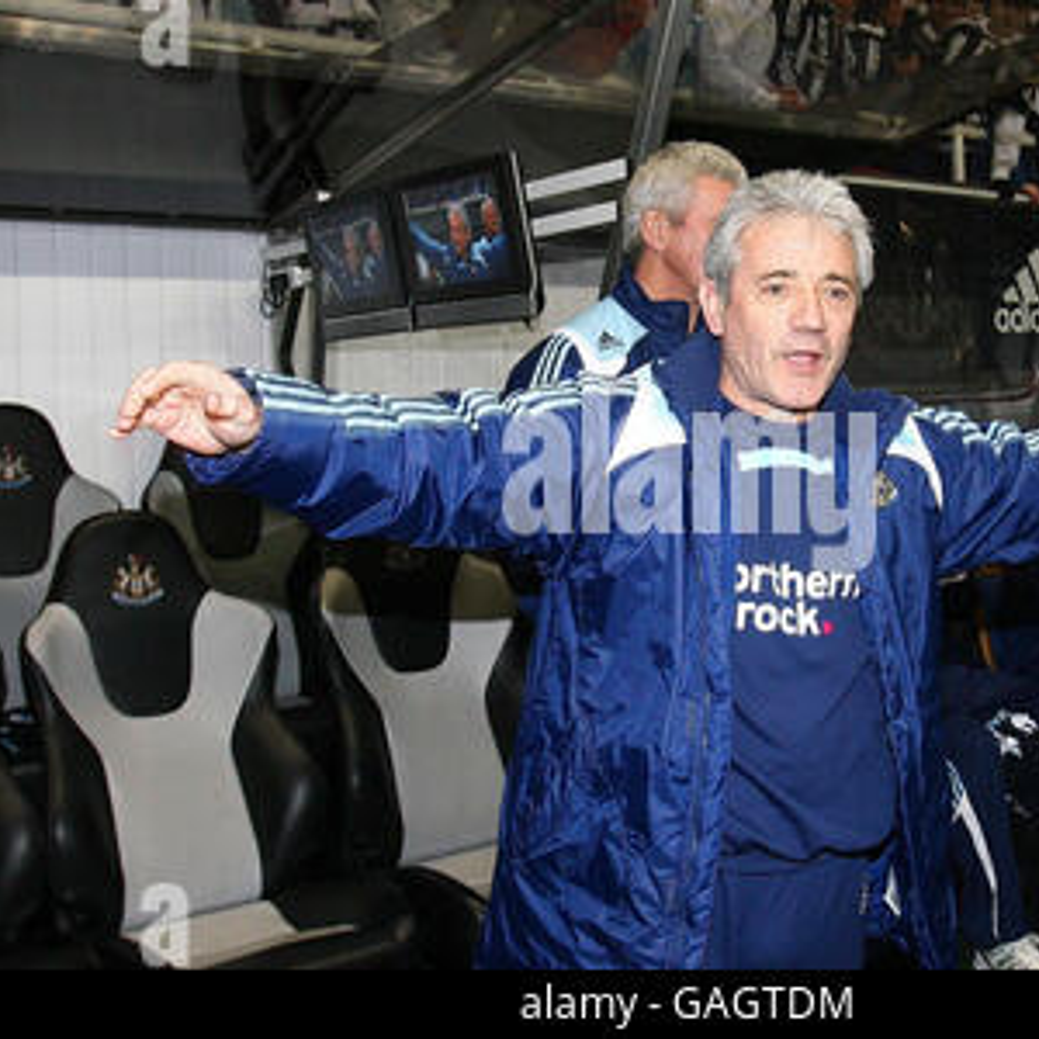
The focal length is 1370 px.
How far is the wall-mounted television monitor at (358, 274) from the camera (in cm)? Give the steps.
Edges: (341, 197), (371, 335)
Real size ≈ 34.2 cm
Size in the image = √((371 - 341)² + (335 - 197)²) = 141 px
Distance from the camera = focal length × real size / size in the image = 1370 × 34.2 / 141 = 332.3 cm
